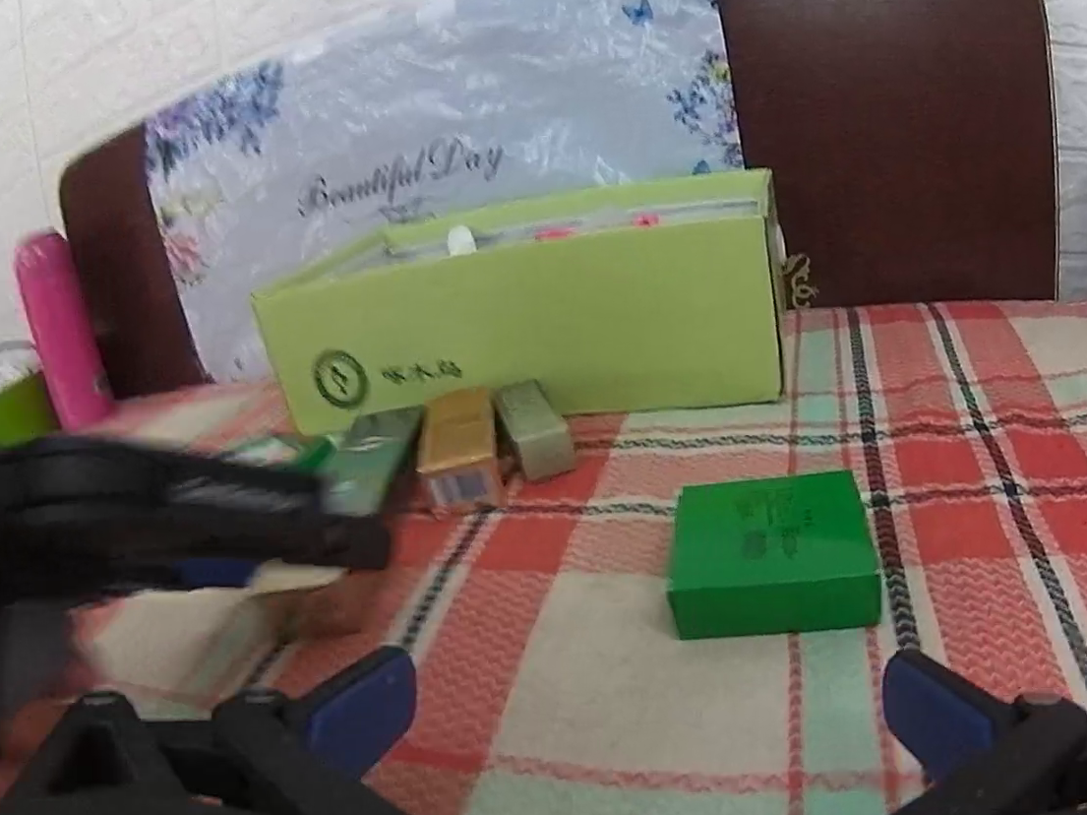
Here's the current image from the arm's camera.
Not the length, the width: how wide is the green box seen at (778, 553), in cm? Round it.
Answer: 6 cm
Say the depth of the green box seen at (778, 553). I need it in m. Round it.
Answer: 0.21 m
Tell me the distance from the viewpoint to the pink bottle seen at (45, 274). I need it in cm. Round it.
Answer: 49 cm
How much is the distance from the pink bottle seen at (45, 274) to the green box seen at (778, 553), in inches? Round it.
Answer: 27 in
